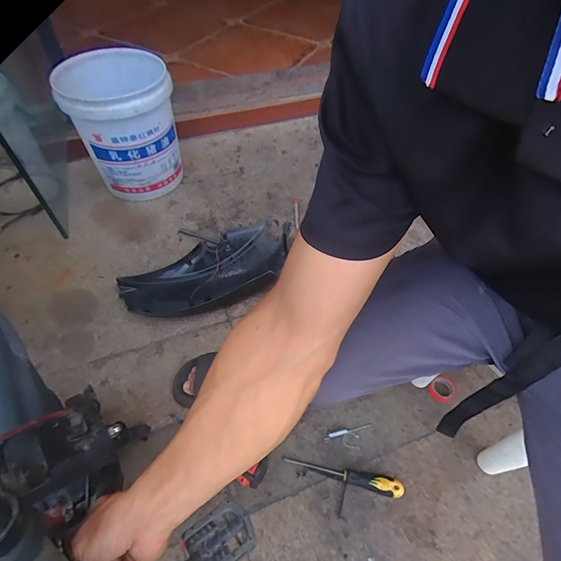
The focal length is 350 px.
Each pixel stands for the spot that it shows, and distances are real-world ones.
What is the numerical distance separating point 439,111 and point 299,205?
0.92 m

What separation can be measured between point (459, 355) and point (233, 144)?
112.0cm

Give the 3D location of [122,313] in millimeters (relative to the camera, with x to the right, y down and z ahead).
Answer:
(-386, 81, 864)

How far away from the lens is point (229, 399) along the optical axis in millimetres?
300

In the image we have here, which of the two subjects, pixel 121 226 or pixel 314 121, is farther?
pixel 314 121

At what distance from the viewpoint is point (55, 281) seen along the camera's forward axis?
91.1cm

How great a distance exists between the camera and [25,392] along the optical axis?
44.1 centimetres

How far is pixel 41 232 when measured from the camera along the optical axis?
3.202ft

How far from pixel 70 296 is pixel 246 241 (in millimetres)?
467

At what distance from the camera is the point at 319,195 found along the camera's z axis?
261 millimetres

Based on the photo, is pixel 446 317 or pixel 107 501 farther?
pixel 446 317

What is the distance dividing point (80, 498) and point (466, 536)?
2.091 ft

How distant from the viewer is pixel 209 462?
0.31 meters

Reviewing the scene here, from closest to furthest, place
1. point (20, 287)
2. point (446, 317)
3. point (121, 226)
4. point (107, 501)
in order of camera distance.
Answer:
point (107, 501) → point (446, 317) → point (20, 287) → point (121, 226)

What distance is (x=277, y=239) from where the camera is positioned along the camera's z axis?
3.330 ft

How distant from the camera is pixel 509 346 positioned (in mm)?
426

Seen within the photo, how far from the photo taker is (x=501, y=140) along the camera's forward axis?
0.19 meters

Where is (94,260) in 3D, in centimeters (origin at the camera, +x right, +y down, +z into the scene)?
(-49.9, -5.4, 94.9)

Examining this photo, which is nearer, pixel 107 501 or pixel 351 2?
pixel 351 2

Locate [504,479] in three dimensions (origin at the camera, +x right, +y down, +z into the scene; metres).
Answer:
(0.431, 0.383, 0.680)

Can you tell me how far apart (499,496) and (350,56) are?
0.80 metres

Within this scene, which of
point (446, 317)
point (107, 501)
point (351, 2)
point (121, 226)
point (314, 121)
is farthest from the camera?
point (314, 121)

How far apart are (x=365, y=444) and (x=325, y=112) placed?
665 millimetres
